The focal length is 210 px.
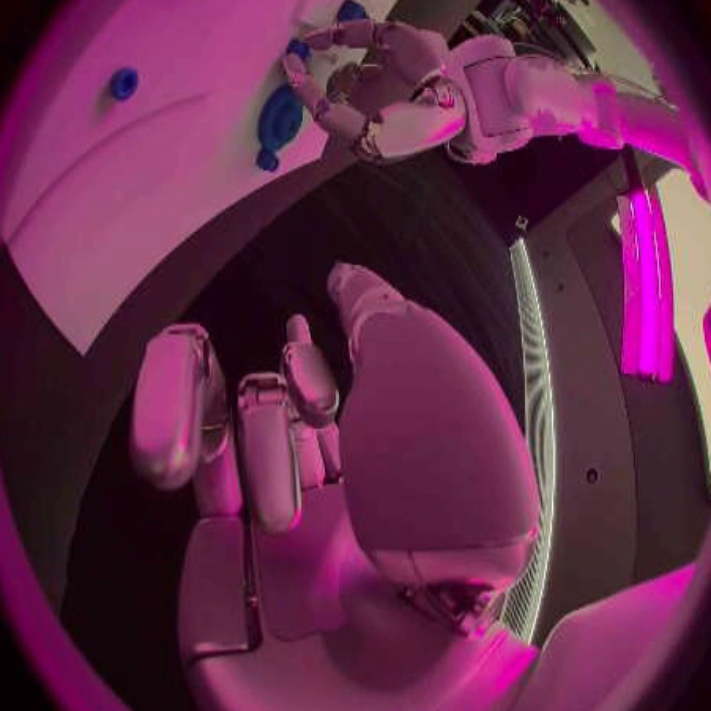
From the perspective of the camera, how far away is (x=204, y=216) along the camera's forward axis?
16.3 centimetres

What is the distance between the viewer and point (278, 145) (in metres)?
0.174

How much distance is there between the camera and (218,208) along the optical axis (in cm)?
17.6

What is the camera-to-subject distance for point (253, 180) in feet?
0.655
